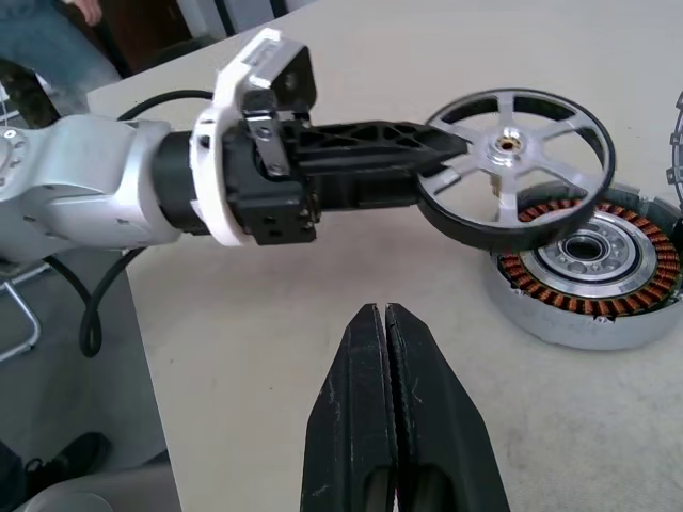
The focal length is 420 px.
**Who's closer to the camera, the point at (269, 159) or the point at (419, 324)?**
The point at (419, 324)

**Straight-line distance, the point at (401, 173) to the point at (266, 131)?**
56 millimeters

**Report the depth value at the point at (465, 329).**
211 millimeters

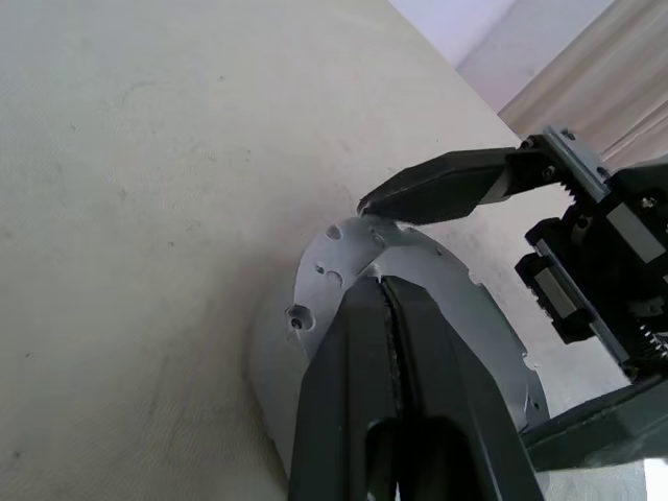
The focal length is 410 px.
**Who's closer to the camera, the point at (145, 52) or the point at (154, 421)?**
The point at (154, 421)

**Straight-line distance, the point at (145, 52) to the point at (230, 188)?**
78 millimeters

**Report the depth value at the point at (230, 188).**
158 millimeters

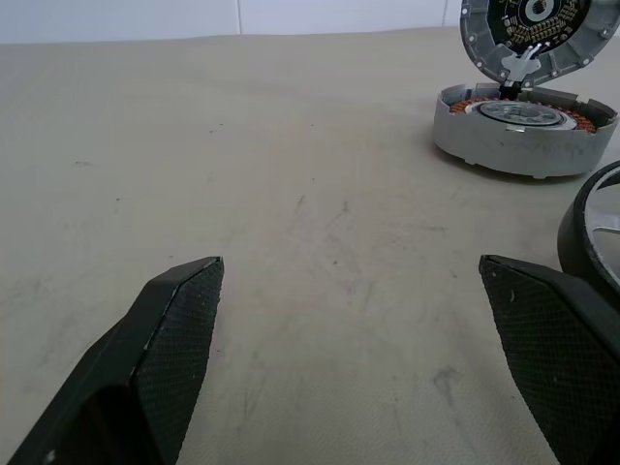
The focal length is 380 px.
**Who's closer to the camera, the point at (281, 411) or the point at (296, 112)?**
The point at (281, 411)

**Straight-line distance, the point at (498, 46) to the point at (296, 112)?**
145 millimeters

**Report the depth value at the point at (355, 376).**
109 millimeters

